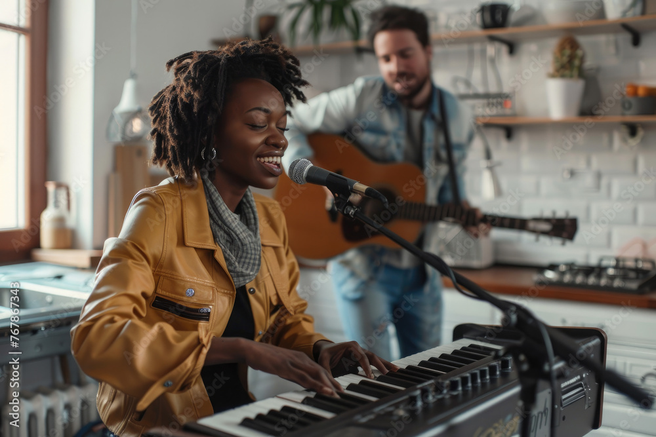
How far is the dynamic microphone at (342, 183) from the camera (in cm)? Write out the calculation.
Opposite edges: (289, 168), (387, 200)
Physical span parallel to the image plane ≈ 20.2 cm
Span in the image = sqrt((387 - 289)^2 + (200 - 168)^2) = 103 px
Focal length ≈ 620 px
Distance = focal length * physical span / span in the image = 620 * 20.2 / 103 = 121.6 cm
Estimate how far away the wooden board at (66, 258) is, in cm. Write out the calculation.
Opposite edges: (31, 256), (100, 259)
Physical span parallel to the image plane ≈ 32.3 cm
Span in the image = sqrt((100 - 31)^2 + (259 - 256)^2) = 69 px
Distance = focal length * physical span / span in the image = 620 * 32.3 / 69 = 290.2 cm
